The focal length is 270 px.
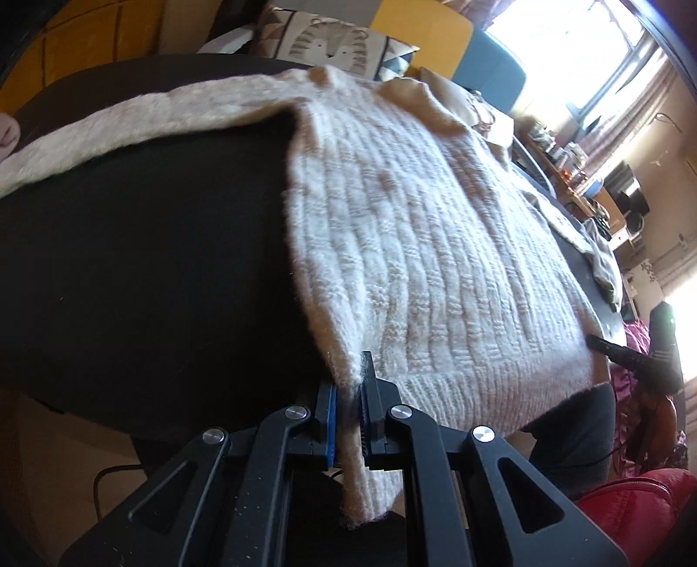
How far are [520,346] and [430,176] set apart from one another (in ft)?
0.57

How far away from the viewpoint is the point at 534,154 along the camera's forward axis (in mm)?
1136

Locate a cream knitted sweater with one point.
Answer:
(427,244)

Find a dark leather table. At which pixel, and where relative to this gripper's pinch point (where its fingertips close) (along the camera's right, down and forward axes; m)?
(144,271), offset (-0.115, -0.047, -0.007)

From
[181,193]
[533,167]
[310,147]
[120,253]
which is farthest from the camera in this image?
[533,167]

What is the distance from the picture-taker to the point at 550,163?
40.31 inches

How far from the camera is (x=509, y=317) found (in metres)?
0.18

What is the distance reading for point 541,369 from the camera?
6.68 inches

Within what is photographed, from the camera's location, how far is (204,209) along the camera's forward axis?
156mm

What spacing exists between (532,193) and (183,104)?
1.817ft

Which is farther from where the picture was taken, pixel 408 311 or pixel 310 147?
pixel 310 147

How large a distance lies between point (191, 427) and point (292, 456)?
0.241 ft

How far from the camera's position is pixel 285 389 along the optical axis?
127 millimetres

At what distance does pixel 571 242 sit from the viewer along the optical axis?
46.1 cm

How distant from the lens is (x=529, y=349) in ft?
0.57

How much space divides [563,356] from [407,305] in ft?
0.59

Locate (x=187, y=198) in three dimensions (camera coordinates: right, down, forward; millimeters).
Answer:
(-109, -65, 155)

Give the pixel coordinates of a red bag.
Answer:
(636,519)

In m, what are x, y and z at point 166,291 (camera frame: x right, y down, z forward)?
(-0.098, 0.000, 0.124)
